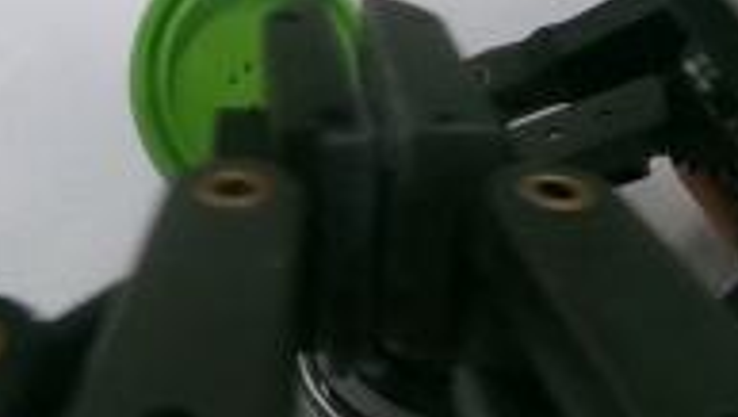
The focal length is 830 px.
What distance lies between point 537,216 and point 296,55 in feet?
0.120

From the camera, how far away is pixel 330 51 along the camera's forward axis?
0.099m

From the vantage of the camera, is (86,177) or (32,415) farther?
(86,177)

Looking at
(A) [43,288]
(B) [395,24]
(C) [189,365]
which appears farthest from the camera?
(A) [43,288]

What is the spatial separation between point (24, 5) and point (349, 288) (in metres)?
0.206

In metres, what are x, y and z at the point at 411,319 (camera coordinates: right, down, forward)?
(0.004, 0.012, 0.090)

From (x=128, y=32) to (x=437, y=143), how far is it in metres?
0.196

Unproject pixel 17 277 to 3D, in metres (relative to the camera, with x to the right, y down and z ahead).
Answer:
(-0.092, 0.018, 0.210)

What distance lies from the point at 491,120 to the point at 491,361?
2.4cm

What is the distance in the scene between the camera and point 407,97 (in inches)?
3.51

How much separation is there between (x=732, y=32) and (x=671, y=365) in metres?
0.068

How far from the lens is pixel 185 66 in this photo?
11.9cm

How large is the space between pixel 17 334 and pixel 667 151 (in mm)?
132

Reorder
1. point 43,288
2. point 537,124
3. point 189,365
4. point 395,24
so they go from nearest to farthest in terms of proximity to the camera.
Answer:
point 189,365 < point 395,24 < point 537,124 < point 43,288

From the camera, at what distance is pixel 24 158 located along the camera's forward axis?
0.226 m

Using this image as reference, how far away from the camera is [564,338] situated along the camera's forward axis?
65mm

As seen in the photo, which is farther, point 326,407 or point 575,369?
point 326,407

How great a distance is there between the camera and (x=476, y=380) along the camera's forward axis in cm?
8.8

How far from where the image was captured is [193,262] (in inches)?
2.67

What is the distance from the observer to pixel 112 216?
0.735 feet

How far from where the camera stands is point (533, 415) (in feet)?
0.264

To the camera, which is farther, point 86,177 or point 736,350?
point 86,177

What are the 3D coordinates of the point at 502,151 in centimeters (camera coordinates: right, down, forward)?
(1.3, -0.6, 8.7)
